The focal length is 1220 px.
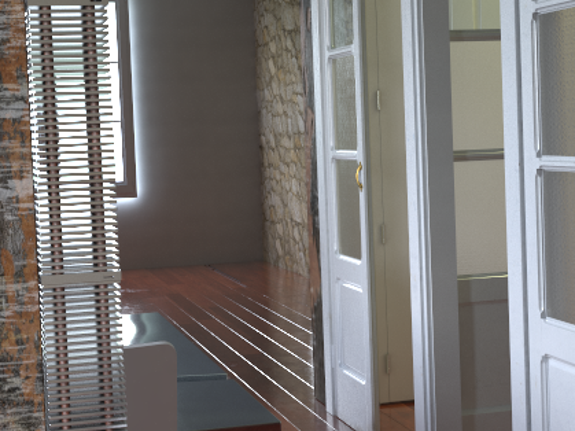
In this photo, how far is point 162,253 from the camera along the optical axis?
1161 cm

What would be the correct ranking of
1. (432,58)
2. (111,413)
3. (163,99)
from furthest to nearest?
(163,99) > (432,58) > (111,413)

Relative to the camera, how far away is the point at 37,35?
5.62 ft

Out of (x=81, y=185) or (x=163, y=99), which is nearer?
(x=81, y=185)

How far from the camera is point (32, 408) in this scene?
1769 millimetres

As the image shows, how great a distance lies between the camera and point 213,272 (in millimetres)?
11015

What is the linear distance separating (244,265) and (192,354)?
802 centimetres

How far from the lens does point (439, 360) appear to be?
4.29 m

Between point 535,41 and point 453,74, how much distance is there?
1.00 m

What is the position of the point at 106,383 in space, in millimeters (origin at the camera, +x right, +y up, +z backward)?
(-263, -244, -1770)

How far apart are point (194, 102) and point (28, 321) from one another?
32.6ft

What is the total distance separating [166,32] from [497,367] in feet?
25.0

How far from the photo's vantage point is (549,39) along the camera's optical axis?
3292 millimetres

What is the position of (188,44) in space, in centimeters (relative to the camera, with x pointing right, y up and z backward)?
(-94, 163, -1155)

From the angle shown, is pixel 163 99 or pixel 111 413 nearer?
pixel 111 413

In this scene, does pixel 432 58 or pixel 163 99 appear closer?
pixel 432 58

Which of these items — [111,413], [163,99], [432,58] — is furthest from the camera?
[163,99]

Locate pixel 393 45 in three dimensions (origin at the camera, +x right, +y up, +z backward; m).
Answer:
(0.48, 0.77, -5.49)

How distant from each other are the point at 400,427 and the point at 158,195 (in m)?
6.70

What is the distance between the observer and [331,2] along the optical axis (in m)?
5.18

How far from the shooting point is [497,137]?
174 inches

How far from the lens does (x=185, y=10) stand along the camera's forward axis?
37.8 feet

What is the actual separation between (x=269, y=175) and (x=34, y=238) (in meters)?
9.73
